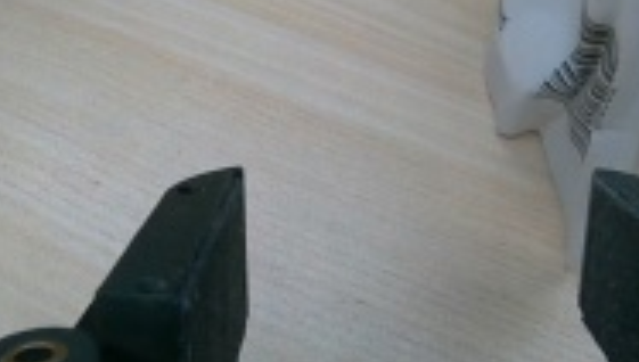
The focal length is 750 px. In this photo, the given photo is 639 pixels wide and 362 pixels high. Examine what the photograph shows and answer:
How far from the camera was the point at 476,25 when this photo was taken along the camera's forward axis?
0.191m

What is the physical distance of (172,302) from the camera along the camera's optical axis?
0.227 ft

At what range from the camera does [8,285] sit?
0.146 m

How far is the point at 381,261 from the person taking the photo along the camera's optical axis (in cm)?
14.9

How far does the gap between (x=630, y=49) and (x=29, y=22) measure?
14.5 cm

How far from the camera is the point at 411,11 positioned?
19.4 centimetres

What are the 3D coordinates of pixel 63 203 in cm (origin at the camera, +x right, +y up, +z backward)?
(-5.3, -0.5, -15.7)

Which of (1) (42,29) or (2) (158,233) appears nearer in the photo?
(2) (158,233)

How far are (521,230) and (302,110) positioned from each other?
0.057m

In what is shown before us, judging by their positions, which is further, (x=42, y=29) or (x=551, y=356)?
(x=42, y=29)

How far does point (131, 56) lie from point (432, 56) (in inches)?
2.91

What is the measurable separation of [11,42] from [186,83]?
4.6 centimetres

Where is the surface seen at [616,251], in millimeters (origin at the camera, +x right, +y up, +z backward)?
(35, -8, -85)

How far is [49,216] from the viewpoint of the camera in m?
0.155

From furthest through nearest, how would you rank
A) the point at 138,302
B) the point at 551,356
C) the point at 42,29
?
the point at 42,29 > the point at 551,356 > the point at 138,302

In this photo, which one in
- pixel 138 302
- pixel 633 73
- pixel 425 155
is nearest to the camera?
pixel 138 302

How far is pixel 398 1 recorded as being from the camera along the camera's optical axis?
0.196m

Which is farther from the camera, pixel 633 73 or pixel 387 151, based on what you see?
pixel 387 151

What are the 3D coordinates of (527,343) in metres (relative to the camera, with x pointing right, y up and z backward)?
(0.040, -0.031, -0.139)

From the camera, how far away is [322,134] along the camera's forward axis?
16.9 centimetres

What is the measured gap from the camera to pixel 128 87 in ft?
0.581

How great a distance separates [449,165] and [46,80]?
0.097 m

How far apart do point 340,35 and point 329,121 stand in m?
0.029
